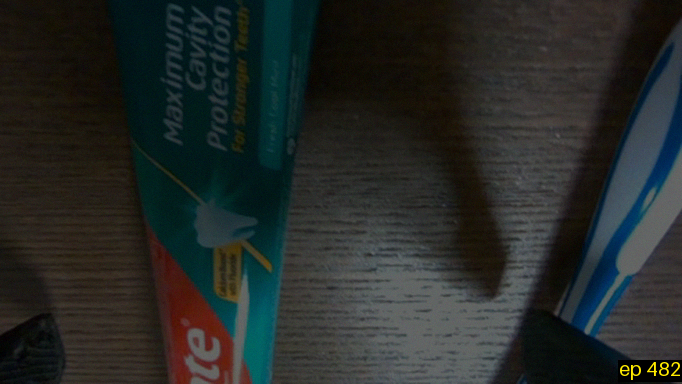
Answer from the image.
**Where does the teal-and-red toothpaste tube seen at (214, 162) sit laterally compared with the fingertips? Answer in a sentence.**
Compared with the fingertips, the teal-and-red toothpaste tube seen at (214, 162) sits off to the side by 10 mm to the left.

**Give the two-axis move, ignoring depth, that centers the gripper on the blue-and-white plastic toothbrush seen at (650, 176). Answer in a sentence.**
The alignment correction needed for the blue-and-white plastic toothbrush seen at (650, 176) in the tool frame is 66 mm to the right and 38 mm up.

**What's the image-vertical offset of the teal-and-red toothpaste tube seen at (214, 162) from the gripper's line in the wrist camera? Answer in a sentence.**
In the wrist view, the vertical jog that puts the tool tip in line with the teal-and-red toothpaste tube seen at (214, 162) is 44 mm up.

